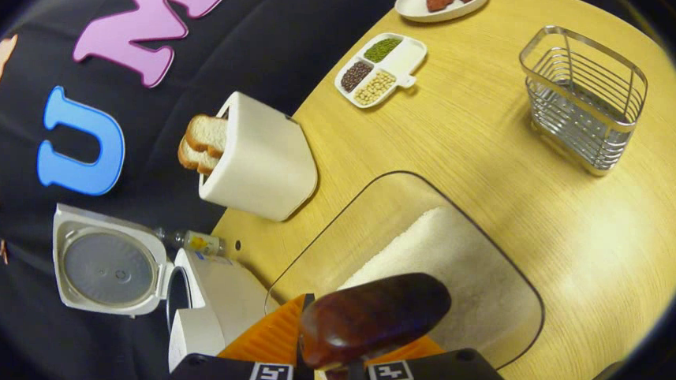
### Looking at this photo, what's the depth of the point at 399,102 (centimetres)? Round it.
~33 cm

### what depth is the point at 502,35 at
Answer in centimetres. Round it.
~23 cm

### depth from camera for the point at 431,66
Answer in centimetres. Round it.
~31 cm

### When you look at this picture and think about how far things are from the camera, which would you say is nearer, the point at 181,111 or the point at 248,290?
the point at 248,290

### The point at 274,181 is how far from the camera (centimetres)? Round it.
~34 cm

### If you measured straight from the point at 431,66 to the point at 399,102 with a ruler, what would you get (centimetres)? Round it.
~8 cm

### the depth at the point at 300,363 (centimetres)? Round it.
~7 cm

